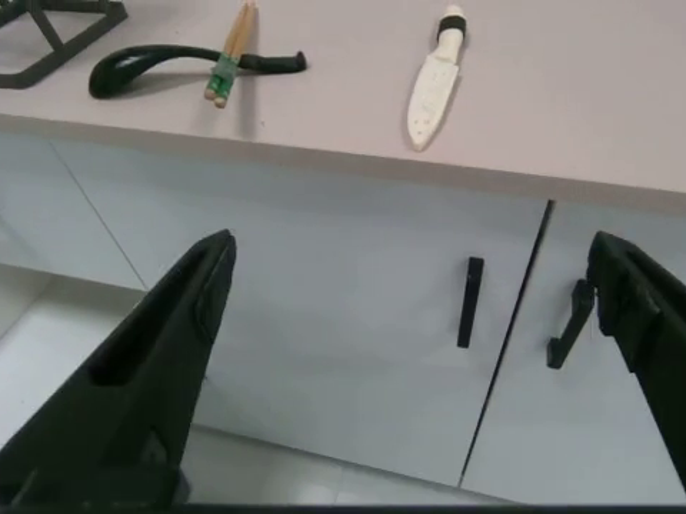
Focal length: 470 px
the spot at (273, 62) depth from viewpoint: 36.4 cm
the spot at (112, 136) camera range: 34.5 cm
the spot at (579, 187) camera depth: 26.6 cm
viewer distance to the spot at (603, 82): 33.5 cm
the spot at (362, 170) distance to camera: 29.6 cm
